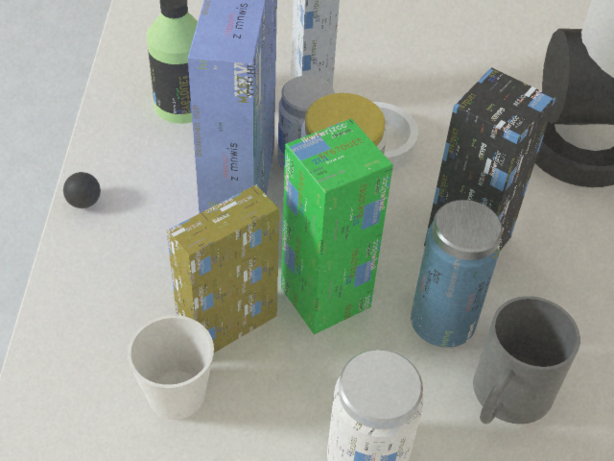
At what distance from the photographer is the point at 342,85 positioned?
46.32 inches

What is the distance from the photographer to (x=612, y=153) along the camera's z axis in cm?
106.8

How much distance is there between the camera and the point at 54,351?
909mm

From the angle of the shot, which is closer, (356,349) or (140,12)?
(356,349)

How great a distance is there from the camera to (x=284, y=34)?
1239 millimetres

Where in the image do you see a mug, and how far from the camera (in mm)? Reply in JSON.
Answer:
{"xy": [530, 343], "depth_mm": 904}

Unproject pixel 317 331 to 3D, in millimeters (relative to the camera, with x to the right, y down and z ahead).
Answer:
(10, 100, 932)

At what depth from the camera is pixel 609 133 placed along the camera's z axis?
1.05m

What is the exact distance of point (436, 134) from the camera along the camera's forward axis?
3.694 feet

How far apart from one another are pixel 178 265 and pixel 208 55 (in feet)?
0.60

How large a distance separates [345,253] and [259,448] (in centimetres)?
19.3

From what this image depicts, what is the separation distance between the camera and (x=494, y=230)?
829mm

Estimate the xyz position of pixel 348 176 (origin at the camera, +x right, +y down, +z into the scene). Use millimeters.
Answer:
(35, -45, 787)

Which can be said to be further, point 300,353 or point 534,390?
point 300,353

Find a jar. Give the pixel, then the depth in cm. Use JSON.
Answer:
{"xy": [456, 272], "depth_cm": 83.3}

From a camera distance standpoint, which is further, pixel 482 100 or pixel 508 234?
pixel 508 234

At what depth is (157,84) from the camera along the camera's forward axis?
3.560ft

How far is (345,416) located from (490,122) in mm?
295

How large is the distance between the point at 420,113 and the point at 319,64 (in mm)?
151
